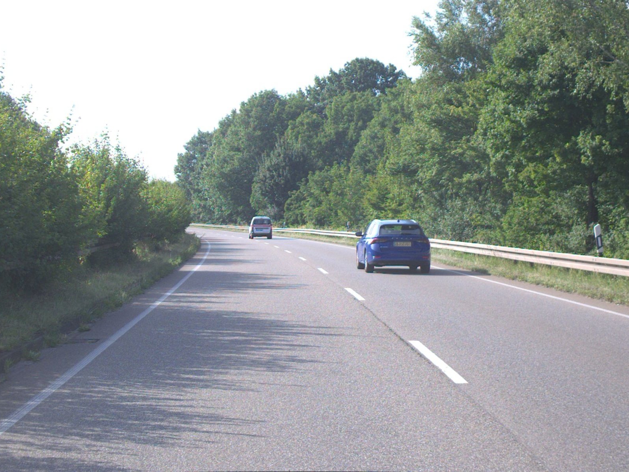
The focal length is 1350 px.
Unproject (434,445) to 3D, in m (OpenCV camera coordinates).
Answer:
(0.80, 1.39, 8.98)

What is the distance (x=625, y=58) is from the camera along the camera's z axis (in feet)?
118

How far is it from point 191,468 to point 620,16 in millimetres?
27433

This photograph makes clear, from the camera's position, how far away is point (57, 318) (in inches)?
665

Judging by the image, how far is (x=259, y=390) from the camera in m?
11.7

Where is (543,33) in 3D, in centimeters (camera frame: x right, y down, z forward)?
(611, -538, 3609)

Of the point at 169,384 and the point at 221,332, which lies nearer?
the point at 169,384

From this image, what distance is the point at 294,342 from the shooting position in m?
16.4

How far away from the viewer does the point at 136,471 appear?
8.13 metres

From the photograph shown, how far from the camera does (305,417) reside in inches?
404

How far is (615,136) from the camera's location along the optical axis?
37506 mm

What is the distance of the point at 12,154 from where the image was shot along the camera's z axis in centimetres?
1786

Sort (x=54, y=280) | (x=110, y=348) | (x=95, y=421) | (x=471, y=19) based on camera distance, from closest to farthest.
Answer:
(x=95, y=421) < (x=110, y=348) < (x=54, y=280) < (x=471, y=19)

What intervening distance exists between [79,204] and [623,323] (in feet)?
26.9

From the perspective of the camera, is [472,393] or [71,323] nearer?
[472,393]

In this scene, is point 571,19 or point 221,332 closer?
point 221,332

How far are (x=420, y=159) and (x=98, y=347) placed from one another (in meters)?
52.2

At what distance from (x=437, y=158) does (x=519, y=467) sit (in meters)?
50.7

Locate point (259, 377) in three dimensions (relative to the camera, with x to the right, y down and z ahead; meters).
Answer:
(-0.52, 1.33, 12.72)

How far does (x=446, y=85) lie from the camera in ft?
192

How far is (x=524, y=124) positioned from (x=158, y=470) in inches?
1210

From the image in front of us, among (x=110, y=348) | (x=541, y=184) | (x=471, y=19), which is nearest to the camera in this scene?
(x=110, y=348)

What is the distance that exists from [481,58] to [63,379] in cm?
4620
